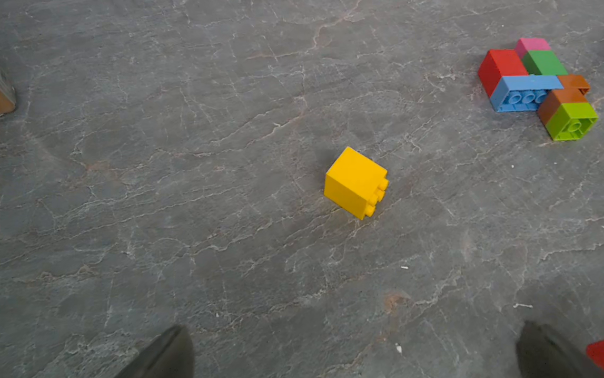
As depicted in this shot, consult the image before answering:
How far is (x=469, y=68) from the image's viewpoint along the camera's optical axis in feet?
1.246

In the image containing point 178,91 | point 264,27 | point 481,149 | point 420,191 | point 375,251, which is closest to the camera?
point 375,251

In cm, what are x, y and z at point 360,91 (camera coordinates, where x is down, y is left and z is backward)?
(-9.7, -6.3, -35.8)

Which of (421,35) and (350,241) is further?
(421,35)

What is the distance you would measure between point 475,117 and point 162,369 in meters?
0.347

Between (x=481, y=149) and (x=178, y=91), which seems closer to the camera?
(x=481, y=149)

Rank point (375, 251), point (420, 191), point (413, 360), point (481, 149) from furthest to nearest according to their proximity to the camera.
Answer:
1. point (481, 149)
2. point (420, 191)
3. point (375, 251)
4. point (413, 360)

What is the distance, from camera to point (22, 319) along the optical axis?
261 millimetres

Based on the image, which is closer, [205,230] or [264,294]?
[264,294]

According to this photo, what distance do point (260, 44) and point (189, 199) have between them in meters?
0.187

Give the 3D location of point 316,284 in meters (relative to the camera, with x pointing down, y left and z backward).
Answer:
(0.063, -0.013, -0.267)

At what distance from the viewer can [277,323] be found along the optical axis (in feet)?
0.838

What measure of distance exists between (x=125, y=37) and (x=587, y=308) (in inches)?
19.26

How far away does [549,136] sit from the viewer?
33.3 cm

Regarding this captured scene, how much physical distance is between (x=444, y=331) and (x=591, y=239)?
0.527 feet

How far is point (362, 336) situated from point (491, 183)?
0.173 metres

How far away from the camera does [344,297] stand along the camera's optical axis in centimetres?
26.2

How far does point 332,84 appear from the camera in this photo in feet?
1.193

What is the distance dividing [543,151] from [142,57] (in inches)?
16.46

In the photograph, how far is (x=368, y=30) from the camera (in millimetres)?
407

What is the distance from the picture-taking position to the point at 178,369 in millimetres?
101

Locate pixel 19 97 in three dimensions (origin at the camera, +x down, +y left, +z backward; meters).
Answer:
(-0.080, 0.249, -0.350)

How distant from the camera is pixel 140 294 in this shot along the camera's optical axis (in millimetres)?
267
